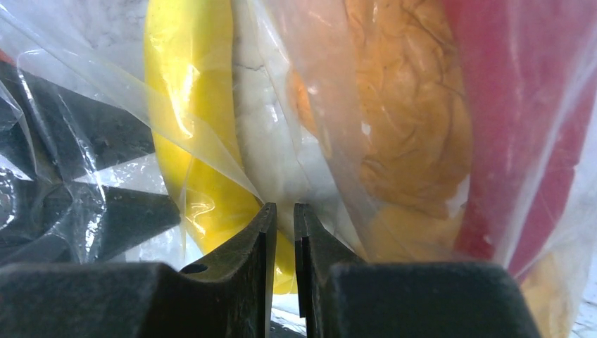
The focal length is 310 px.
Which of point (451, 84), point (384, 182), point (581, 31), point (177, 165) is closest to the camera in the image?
point (581, 31)

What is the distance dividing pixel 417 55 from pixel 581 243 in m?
0.079

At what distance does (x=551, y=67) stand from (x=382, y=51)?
4.6 centimetres

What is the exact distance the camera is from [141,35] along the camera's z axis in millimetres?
148

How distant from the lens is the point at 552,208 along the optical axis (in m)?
0.095

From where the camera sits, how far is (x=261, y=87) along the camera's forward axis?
0.132 metres

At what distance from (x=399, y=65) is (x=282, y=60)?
46mm

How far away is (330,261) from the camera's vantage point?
7.8 centimetres

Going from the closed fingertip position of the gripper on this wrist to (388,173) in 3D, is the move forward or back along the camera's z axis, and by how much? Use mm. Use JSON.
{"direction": "back", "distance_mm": 34}

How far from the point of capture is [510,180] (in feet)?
0.319

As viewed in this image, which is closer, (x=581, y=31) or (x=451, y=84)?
(x=581, y=31)

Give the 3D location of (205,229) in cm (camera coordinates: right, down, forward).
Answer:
(-4.8, 3.0, 15.5)

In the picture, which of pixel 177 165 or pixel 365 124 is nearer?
pixel 365 124

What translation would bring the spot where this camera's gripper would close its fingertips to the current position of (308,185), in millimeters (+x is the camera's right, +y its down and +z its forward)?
(10, -12, -6)

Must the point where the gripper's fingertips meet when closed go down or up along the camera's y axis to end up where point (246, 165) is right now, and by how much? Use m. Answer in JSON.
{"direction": "up", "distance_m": 0.021}

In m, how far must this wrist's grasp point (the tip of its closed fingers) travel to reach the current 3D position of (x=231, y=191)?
0.029

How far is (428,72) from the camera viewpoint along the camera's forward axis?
9.6 cm

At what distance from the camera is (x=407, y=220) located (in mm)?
122

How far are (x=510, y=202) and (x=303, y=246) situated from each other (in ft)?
0.230

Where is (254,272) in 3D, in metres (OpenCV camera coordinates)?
(-0.011, 0.024, 0.072)

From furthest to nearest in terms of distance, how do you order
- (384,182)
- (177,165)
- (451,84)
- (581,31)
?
1. (177,165)
2. (384,182)
3. (451,84)
4. (581,31)

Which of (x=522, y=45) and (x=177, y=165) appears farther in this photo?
(x=177, y=165)

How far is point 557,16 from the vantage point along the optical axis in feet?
0.247

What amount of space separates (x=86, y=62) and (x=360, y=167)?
0.565ft

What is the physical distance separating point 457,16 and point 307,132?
6.7 centimetres

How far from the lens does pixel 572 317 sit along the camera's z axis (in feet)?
0.354

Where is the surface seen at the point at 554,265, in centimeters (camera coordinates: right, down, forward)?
(8.7, 3.2, 10.3)
